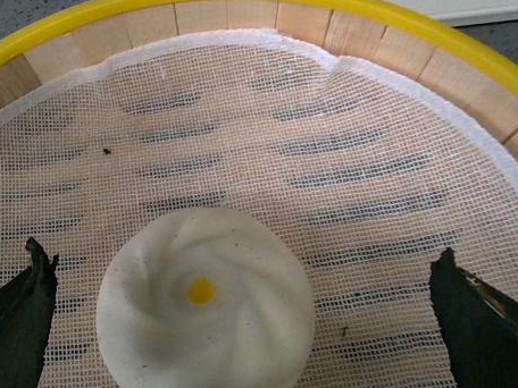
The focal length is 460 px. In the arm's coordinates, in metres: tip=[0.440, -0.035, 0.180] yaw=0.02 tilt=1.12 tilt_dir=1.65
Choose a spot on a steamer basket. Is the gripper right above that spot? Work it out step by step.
Steamer basket: pixel (511, 104)
Where the gripper would land: (237, 288)
Error right in the picture ≈ 0.078 m
Error up in the picture ≈ 0.048 m
Picture right, in the arm's axes = (cos(yaw), sin(yaw)) = (cos(0.02), sin(0.02)) = (1.000, 0.020)
Picture up, in the arm's axes = (-sin(yaw), cos(yaw)) = (-0.020, 1.000)
Move = error right × picture right + error up × picture up = 0.078 × (1.000, 0.020) + 0.048 × (-0.020, 1.000) = (0.077, 0.050) m
Target = tip + move = (0.440, -0.035) + (0.077, 0.050) = (0.517, 0.015) m
Length of the move = √(0.077² + 0.050²) = 0.092 m
Lined up (within 0.02 m)? 0.092 ≥ 0.02, so no
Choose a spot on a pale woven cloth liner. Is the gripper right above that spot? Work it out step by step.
Pale woven cloth liner: pixel (373, 176)
Where the gripper would land: (237, 288)
Error right in the picture ≈ 0.046 m
Error up in the picture ≈ 0.046 m
Picture right, in the arm's axes = (cos(yaw), sin(yaw)) = (cos(0.02), sin(0.02)) = (1.000, 0.020)
Picture up, in the arm's axes = (-sin(yaw), cos(yaw)) = (-0.020, 1.000)
Move = error right × picture right + error up × picture up = 0.046 × (1.000, 0.020) + 0.046 × (-0.020, 1.000) = (0.045, 0.047) m
Target = tip + move = (0.440, -0.035) + (0.045, 0.047) = (0.485, 0.012) m
Length of the move = √(0.045² + 0.047²) = 0.065 m
Lined up (within 0.02 m)? 0.065 ≥ 0.02, so no
